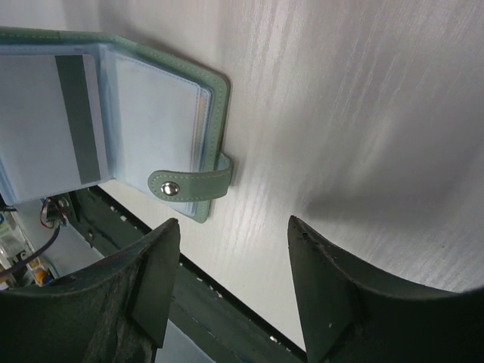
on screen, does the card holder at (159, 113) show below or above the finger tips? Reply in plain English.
In the picture, the card holder at (159, 113) is above the finger tips.
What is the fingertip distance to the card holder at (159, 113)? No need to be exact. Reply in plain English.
Close to 7 centimeters.
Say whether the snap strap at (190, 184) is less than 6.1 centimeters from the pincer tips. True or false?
true
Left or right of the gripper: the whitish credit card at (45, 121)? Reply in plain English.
Hmm, left.
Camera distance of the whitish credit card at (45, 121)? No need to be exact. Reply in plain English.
That's 16 centimeters.
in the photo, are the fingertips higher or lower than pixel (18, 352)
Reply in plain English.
The fingertips are higher in the photo.
